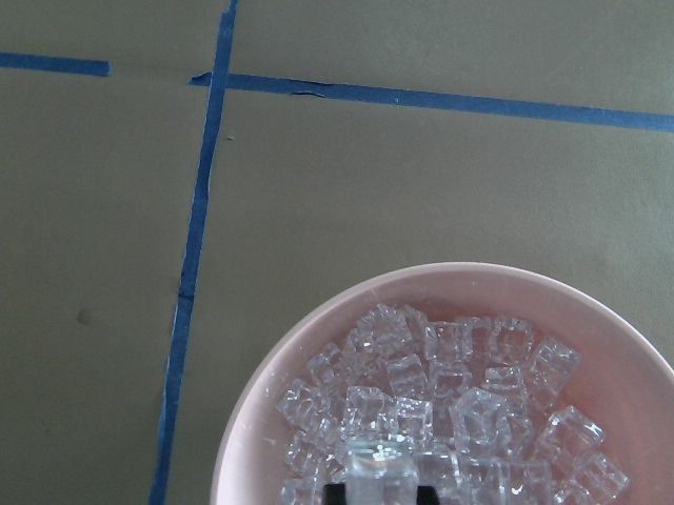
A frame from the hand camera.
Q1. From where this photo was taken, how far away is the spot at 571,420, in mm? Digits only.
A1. 251

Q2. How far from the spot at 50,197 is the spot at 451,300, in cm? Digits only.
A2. 25.7

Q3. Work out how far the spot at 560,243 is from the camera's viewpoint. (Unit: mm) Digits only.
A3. 299

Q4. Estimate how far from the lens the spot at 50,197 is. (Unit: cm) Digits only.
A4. 31.1

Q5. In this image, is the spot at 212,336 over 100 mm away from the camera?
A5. yes

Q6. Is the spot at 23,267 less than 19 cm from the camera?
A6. no

